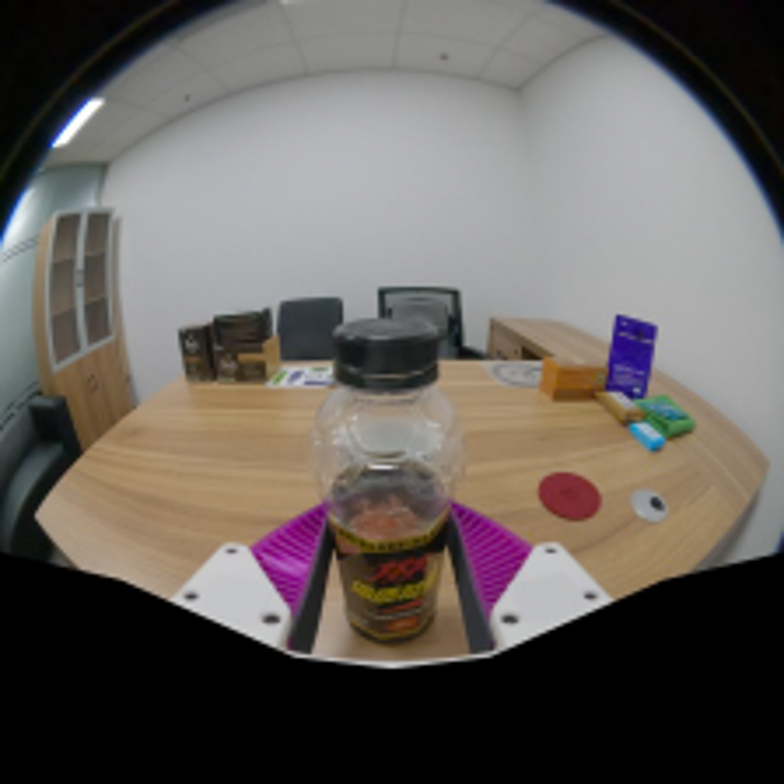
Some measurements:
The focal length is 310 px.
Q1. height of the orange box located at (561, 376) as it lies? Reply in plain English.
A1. I'd say 2.9 inches.

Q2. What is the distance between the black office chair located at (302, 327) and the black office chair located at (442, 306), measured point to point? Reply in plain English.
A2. Best guess: 29.5 inches.

